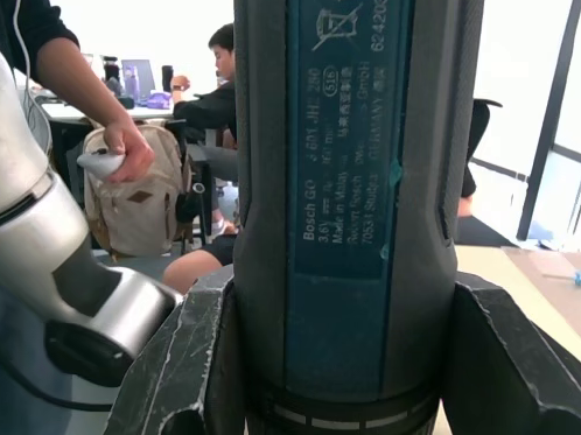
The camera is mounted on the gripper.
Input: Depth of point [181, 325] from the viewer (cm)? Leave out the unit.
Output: 6.9
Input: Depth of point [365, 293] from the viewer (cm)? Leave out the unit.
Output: 6.8
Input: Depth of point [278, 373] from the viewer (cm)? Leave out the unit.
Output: 7.6
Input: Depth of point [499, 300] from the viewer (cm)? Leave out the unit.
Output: 7.2
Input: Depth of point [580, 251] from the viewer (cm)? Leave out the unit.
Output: 73.0
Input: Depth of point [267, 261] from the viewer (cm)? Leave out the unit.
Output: 7.0
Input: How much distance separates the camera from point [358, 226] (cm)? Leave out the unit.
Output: 6.5
